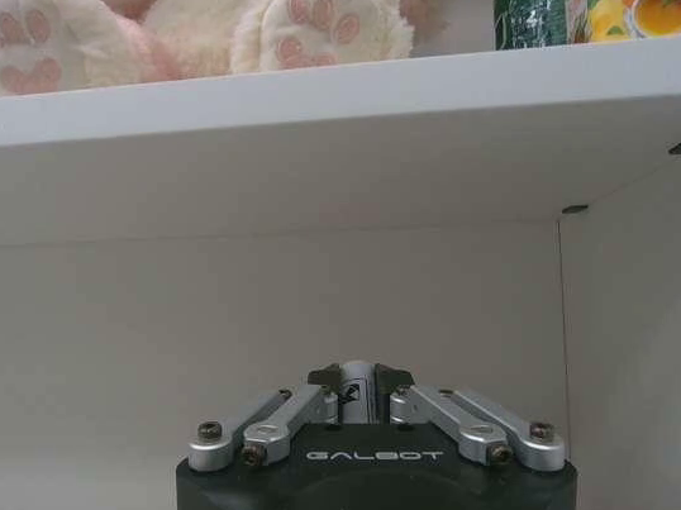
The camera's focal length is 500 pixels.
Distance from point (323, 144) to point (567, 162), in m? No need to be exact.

0.11

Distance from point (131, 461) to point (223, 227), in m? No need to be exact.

0.21

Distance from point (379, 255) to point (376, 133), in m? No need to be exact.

0.22

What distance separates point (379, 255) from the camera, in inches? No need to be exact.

15

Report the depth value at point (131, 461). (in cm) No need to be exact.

40

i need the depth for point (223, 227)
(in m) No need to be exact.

0.36

